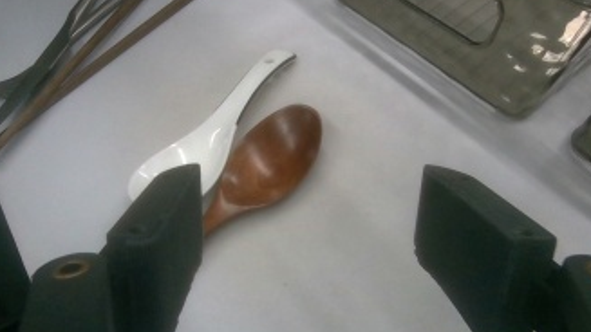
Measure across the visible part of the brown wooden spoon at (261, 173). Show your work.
Physical size ≈ 3.5 cm
Opposite edges: (237, 149), (284, 196)
Apparent size = sqrt((284 - 237)^2 + (196 - 149)^2) = 66 px
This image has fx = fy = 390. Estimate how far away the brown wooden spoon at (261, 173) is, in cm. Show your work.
Distance = focal length * physical size / apparent size = 390 * 3.5 / 66 = 20.7 cm
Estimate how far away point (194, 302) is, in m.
0.186
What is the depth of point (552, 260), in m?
0.066
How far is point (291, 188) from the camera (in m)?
0.198
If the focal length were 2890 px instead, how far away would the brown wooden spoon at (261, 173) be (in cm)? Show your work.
Distance = focal length * physical size / apparent size = 2890 * 3.5 / 66 = 153.3 cm
